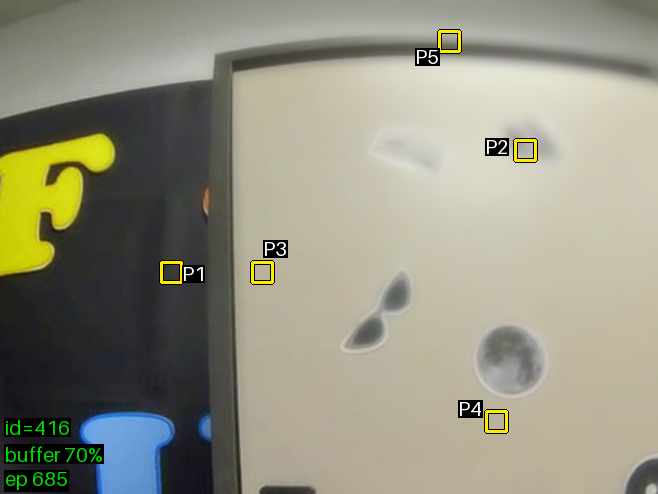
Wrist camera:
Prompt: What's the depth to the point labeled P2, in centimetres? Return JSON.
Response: {"value_cm": 32.1}

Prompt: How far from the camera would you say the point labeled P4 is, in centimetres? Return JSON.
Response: {"value_cm": 24.5}

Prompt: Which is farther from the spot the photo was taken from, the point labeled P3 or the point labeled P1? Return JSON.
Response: {"value": "point labeled P1"}

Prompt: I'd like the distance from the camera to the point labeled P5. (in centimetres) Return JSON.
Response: {"value_cm": 37.7}

